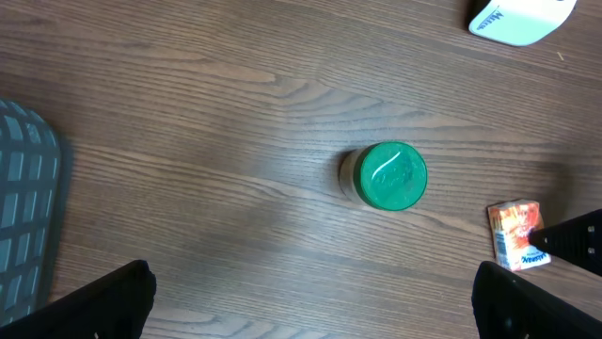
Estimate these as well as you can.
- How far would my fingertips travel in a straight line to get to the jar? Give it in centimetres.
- 20.1 centimetres.
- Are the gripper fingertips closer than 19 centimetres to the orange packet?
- No.
